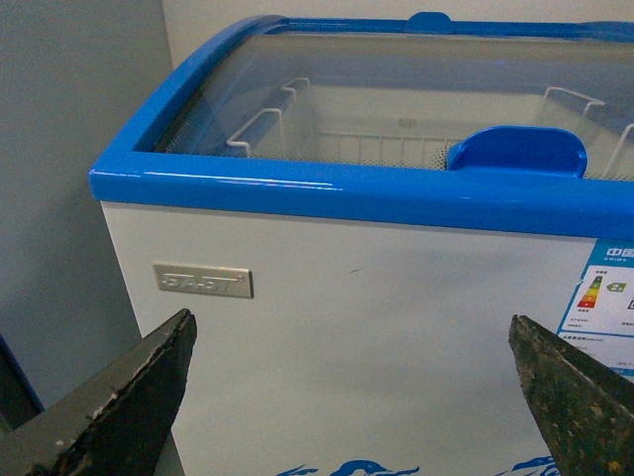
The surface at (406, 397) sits 31.4 cm from the camera.
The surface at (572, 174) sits 23.6 cm from the camera.
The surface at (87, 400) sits 6.7 cm from the camera.
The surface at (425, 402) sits 31.4 cm from the camera.
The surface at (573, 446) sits 7.8 cm from the camera.
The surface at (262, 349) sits 30.7 cm from the camera.
